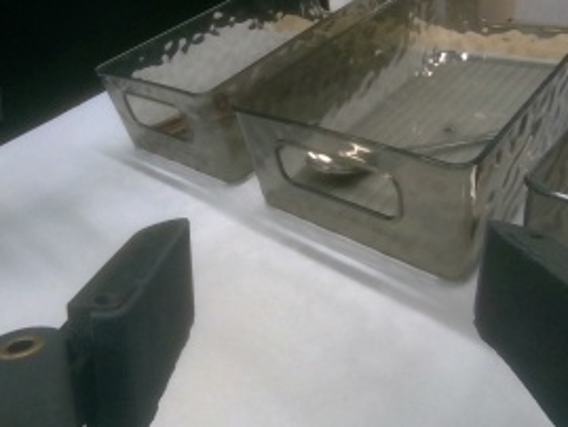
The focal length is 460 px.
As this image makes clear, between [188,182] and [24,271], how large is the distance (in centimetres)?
13.2

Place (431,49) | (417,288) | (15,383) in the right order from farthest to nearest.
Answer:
(431,49), (417,288), (15,383)

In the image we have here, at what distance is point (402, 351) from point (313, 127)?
0.12m

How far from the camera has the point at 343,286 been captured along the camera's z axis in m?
0.25

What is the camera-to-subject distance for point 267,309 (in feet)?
0.83

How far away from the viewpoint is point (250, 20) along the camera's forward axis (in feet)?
1.61

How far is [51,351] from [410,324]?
192 millimetres

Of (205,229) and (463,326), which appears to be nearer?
(463,326)

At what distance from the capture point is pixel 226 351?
237mm

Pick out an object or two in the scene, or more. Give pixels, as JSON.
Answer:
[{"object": "spoon", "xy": [338, 161]}]

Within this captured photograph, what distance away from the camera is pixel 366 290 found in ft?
0.81

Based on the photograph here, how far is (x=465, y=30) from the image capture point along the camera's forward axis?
418 mm

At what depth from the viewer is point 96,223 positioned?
352 mm

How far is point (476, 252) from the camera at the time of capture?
9.07 inches

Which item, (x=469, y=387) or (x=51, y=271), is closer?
(x=469, y=387)

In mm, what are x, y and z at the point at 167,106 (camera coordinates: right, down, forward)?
(-86, -79, 343)

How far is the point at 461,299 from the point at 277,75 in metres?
0.18

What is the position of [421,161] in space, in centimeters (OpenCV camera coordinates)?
(6.0, -2.2, 19.8)
